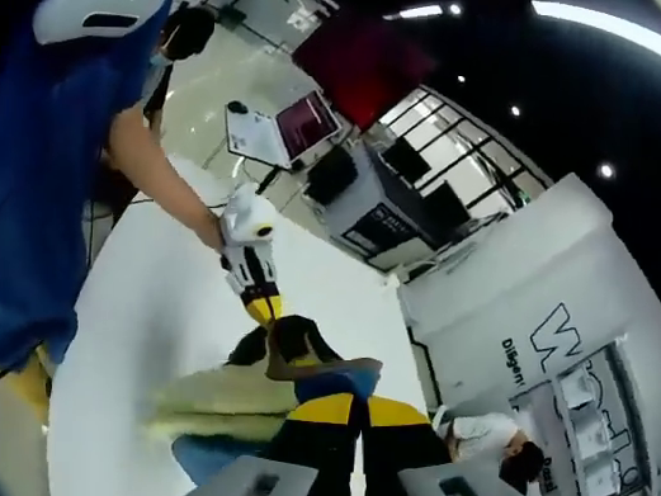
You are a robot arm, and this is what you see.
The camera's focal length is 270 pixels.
how far between the spot at pixel (565,231) and the spot at pixel (544,400)
I need it in m.
Answer: Estimated: 1.56 m.
What is the distance between the camera and the spot at pixel (440,292) in m?
Answer: The camera is 2.61 m from the spot at pixel (440,292).
Guess how far the spot at pixel (423,212) is from the lens. I need it in m.
Answer: It's roughly 2.99 m from the lens.
